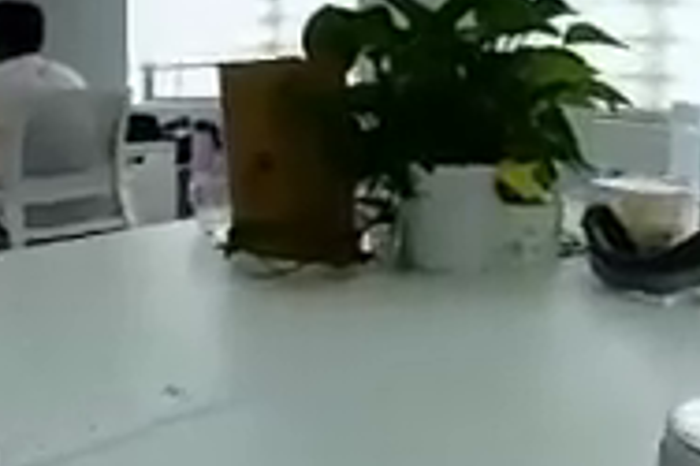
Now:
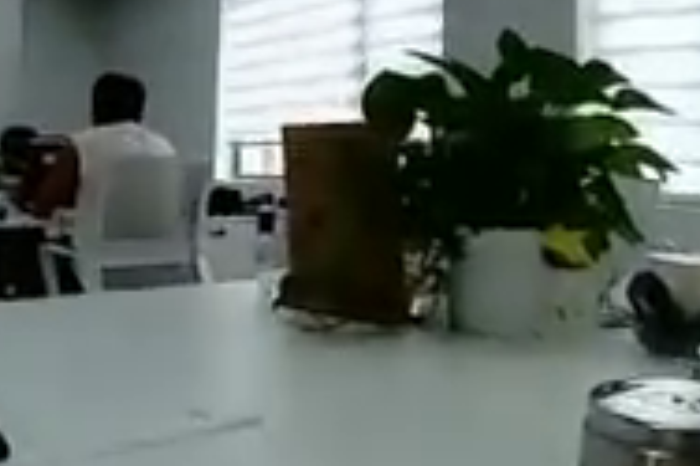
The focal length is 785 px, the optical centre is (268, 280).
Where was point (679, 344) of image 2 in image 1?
[632, 278]
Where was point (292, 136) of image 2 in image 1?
[228, 74]
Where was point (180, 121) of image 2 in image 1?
[90, 50]
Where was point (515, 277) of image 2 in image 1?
[470, 215]
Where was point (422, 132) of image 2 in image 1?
[366, 67]
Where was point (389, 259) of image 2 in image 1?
[341, 201]
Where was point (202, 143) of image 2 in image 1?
[115, 71]
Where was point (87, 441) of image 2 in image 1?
[67, 433]
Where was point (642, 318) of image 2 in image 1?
[596, 251]
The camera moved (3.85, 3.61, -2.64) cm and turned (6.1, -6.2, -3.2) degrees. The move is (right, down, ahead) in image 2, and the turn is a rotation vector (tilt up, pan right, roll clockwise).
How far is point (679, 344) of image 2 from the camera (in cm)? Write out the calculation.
In image 1: (632, 278)
Lens distortion: too large to triangulate
Depth: about 76.0 cm
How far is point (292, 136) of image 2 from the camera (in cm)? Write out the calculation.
In image 1: (228, 74)
Lens distortion: small
Corrected for the turn = (228, 74) rotated by (-6.1, 6.2, 3.2) degrees = (322, 162)
Parallax in x = 322 - 292 = 30 px
Pixels from centre = 322 - 268 = 54 px
Depth = (focal length * move right - pixels from centre * move ahead) / parallax = (785 * 3.85 - 54 * (-2.64)) / 30 = (3022.25 - (-142.56)) / 30 = 3164.81 / 30 = 105.5 cm
